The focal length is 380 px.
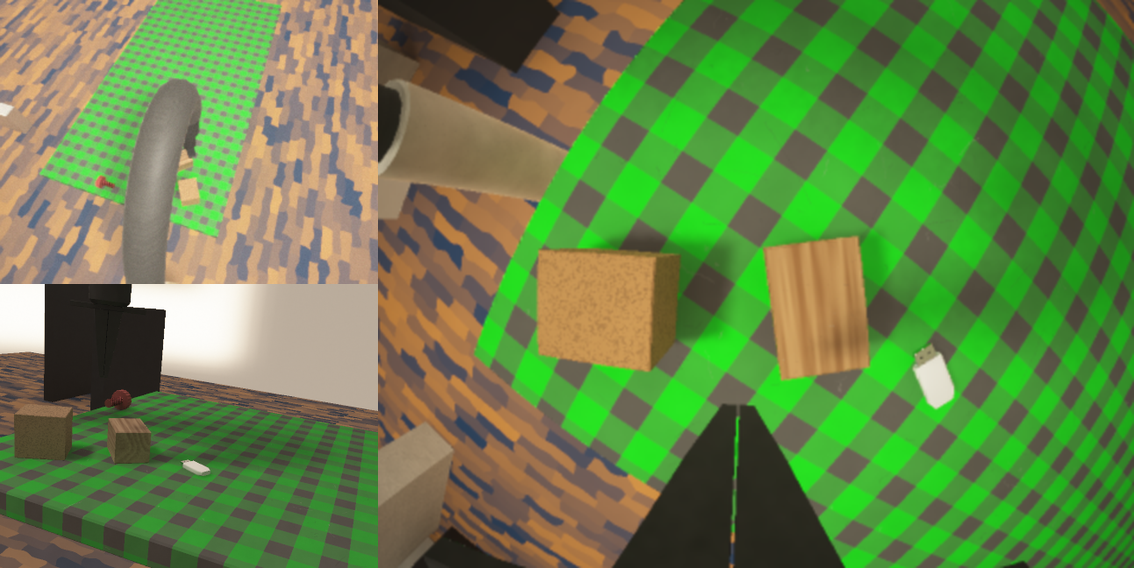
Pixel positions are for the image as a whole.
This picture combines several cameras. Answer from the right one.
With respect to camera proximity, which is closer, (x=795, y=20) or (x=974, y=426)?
(x=795, y=20)

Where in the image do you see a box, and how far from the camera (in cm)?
(606,306), 16.7 cm

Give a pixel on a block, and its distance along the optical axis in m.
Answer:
(817,306), 0.181 m

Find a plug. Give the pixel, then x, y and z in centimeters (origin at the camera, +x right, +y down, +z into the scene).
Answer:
[933,376], at (11.5, 5.8, 22.1)

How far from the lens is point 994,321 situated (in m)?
0.226

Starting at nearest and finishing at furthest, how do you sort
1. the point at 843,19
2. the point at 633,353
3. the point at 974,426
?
1. the point at 633,353
2. the point at 843,19
3. the point at 974,426

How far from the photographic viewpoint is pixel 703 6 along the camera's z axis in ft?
0.675

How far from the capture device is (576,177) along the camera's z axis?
0.217 m

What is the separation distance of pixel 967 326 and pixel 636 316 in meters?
0.205

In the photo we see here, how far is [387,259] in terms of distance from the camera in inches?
35.65

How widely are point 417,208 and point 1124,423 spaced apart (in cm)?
167.6

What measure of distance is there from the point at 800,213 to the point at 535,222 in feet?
0.560

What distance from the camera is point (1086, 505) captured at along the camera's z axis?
0.804ft

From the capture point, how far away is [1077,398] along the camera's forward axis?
0.232 m

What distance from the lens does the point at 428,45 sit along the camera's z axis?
0.827 meters

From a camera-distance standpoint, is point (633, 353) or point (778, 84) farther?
point (778, 84)

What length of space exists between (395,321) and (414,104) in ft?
4.233

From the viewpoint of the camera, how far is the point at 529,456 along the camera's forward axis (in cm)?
96.8

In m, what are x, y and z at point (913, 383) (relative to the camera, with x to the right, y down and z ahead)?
(0.104, 0.064, 0.230)

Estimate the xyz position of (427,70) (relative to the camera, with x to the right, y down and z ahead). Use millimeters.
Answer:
(-1159, -786, 839)
